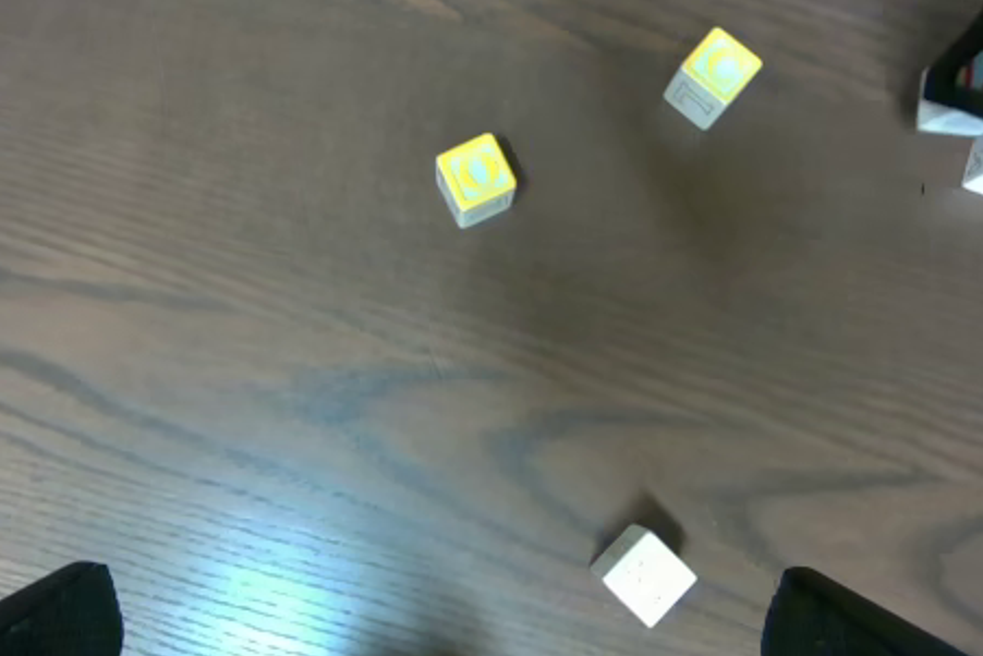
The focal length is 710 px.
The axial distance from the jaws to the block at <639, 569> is 17 cm.
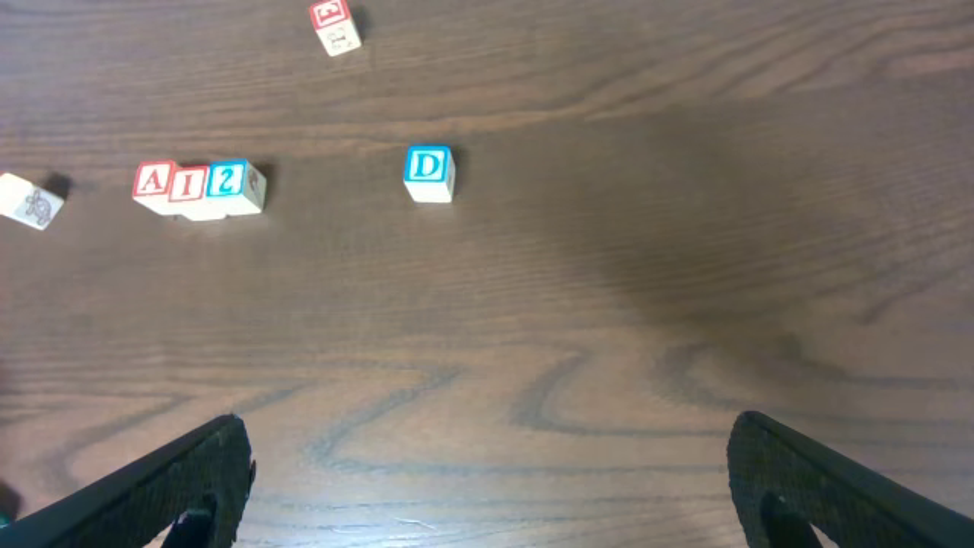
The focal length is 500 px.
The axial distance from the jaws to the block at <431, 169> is 27 cm.
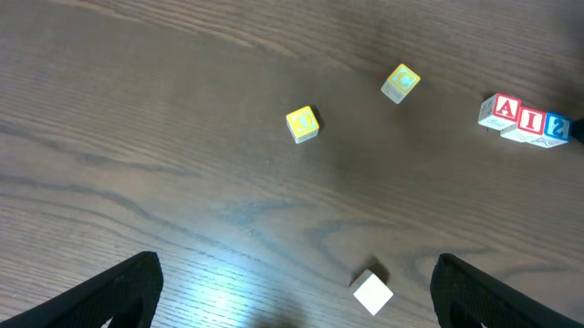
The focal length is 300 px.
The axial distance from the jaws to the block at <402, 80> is 29 cm.
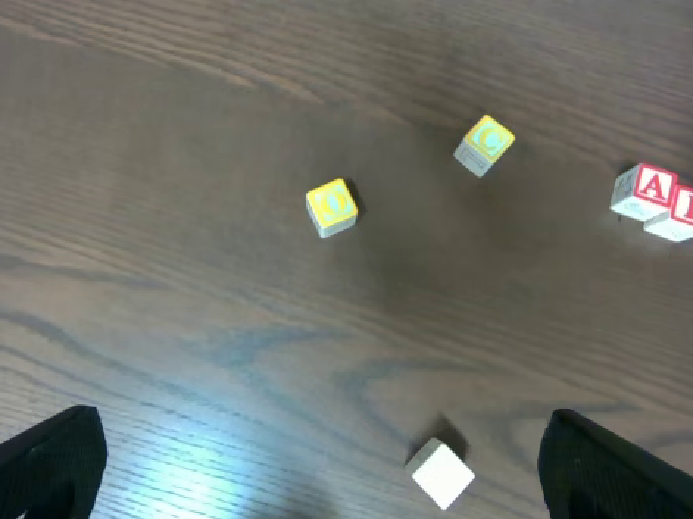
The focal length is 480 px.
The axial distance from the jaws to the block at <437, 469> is 15 cm.
